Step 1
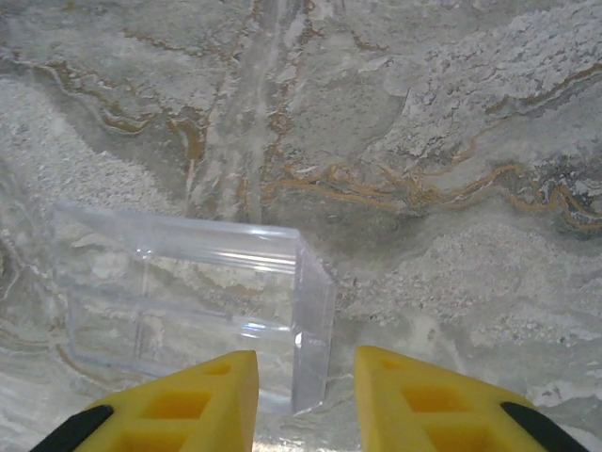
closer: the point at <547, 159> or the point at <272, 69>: the point at <547, 159>
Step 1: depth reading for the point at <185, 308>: 19.4 centimeters
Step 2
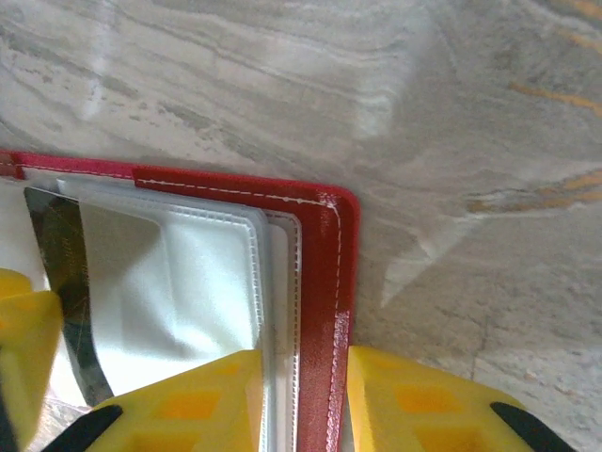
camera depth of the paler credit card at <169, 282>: 9.6 centimeters
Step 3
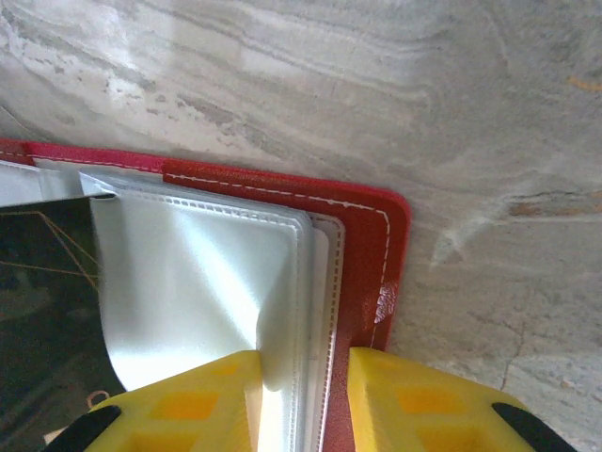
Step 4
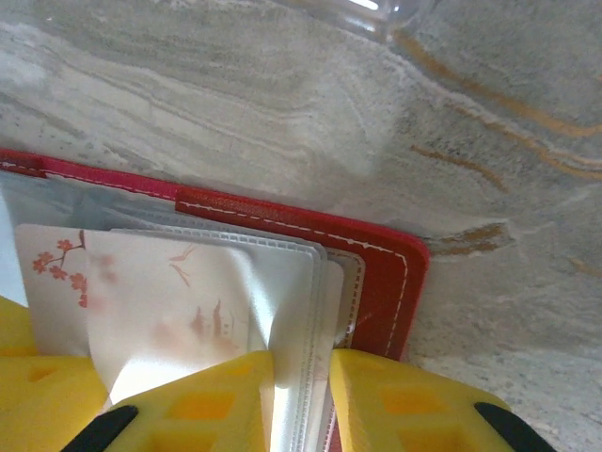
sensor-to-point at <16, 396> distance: 7.8 centimeters
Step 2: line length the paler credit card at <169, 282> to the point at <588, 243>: 9.3 centimeters
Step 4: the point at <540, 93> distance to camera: 5.7 centimeters
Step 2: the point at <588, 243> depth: 6.7 centimeters
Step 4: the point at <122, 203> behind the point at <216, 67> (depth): 2.1 centimeters
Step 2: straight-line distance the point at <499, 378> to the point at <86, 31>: 12.5 centimeters
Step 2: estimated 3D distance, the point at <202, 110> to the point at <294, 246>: 3.7 centimeters
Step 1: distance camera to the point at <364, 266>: 17.0 centimeters
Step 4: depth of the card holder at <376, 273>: 8.0 centimeters
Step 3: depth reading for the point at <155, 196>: 8.5 centimeters
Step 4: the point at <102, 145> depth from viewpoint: 9.1 centimeters
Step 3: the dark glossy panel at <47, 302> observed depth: 8.7 centimeters
